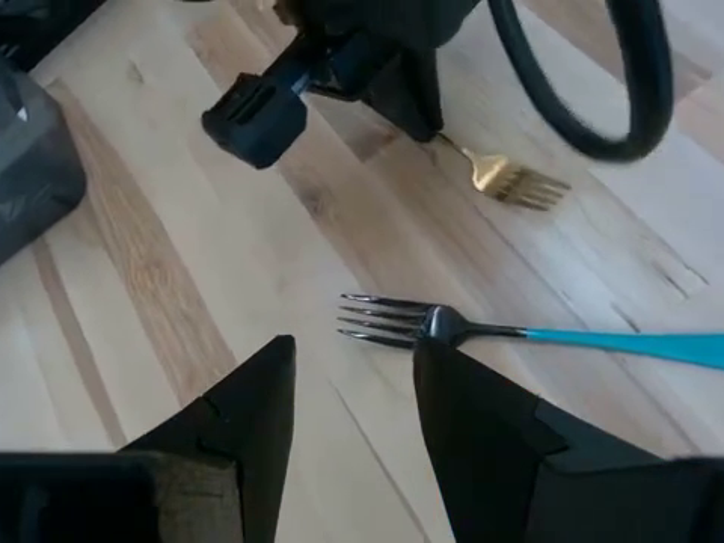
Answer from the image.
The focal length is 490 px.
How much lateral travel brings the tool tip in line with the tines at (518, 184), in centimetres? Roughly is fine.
Just about 10 cm right.
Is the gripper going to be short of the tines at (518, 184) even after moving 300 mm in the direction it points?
No.
